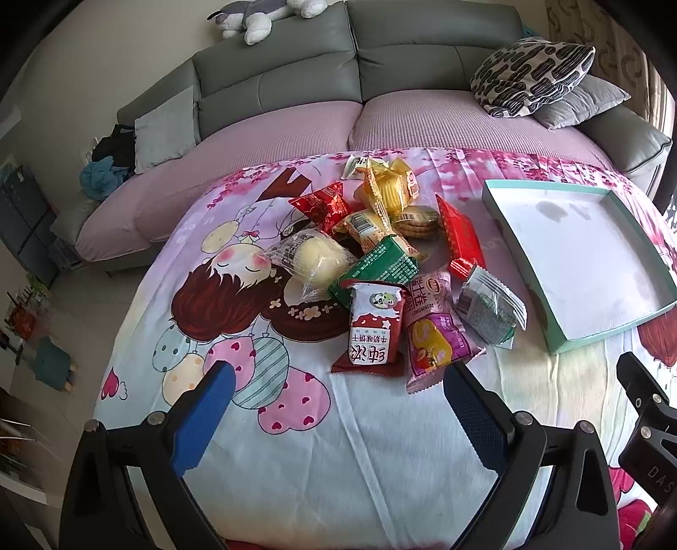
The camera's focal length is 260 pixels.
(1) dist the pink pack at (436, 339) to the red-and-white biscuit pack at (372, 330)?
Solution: I get 4.8cm.
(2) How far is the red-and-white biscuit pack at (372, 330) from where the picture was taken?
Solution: The red-and-white biscuit pack at (372, 330) sits about 19.4cm away.
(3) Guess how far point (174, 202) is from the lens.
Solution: It's roughly 61.6cm from the lens.
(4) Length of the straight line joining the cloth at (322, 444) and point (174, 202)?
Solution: approx 74.0cm
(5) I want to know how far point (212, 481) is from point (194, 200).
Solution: Looks like 66.3cm.
